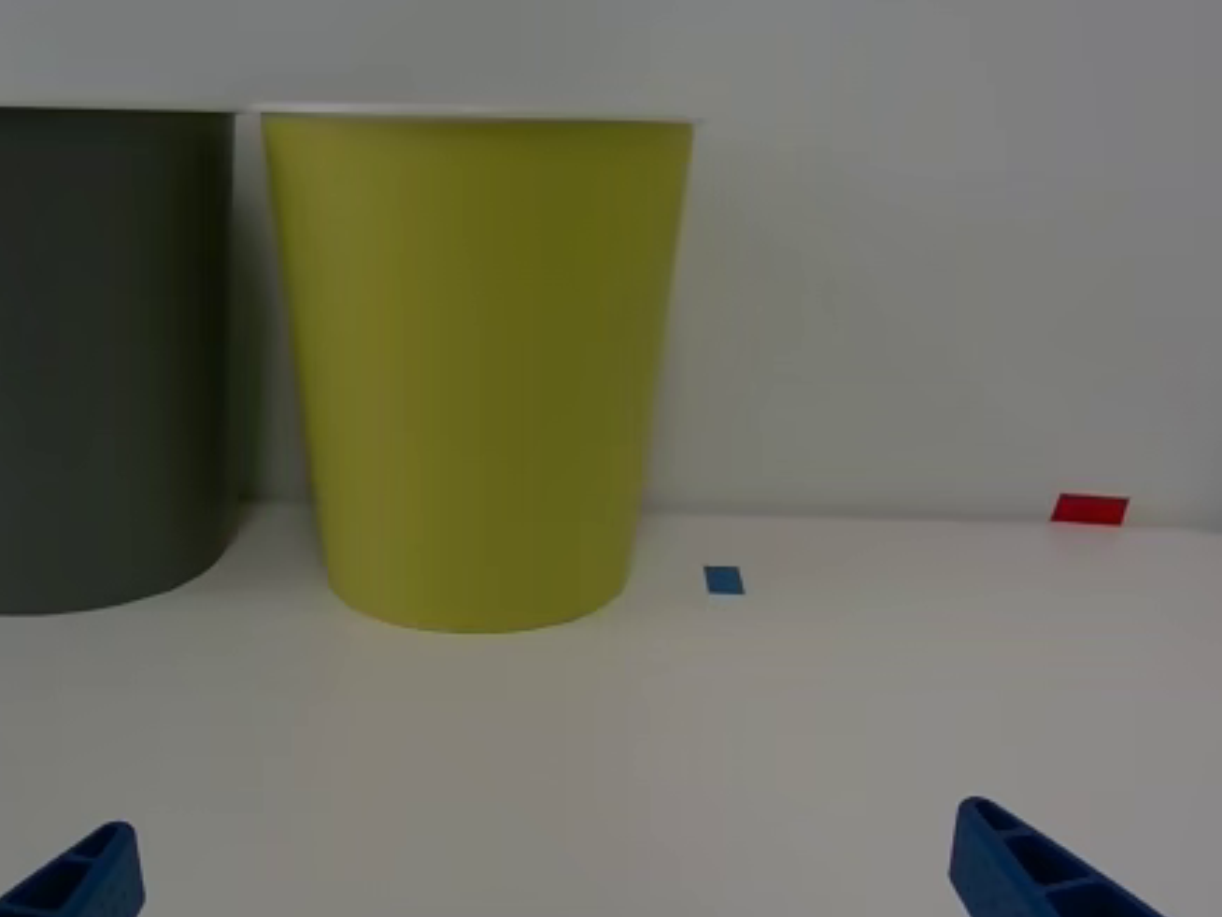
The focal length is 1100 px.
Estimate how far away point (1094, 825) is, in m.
0.383
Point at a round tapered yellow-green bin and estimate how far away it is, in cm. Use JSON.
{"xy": [475, 357], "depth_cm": 45.6}
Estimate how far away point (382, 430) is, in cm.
47.9
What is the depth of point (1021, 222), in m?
0.622
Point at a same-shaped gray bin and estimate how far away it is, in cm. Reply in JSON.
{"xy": [54, 337], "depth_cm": 46.9}
